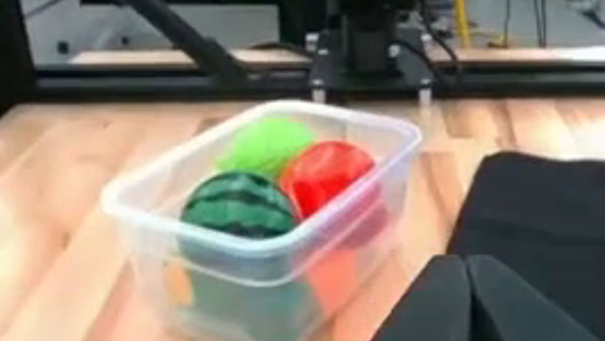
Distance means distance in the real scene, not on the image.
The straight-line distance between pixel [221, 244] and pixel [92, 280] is 16.0 centimeters.
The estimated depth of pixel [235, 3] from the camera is 113.0 centimeters.
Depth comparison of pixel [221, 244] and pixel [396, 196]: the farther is pixel [396, 196].
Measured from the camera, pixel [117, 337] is 42.4 centimeters away.
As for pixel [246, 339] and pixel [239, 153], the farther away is pixel [239, 153].
